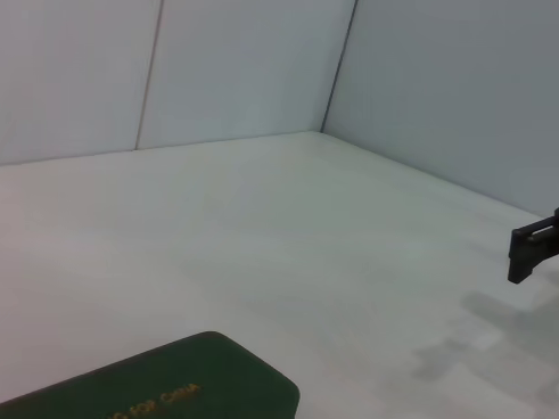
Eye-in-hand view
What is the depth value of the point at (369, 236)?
Approximately 65.1 cm.

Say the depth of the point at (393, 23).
Approximately 93.4 cm.

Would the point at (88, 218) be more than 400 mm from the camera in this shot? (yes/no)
Yes.

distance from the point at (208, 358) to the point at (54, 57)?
Approximately 33.2 cm.

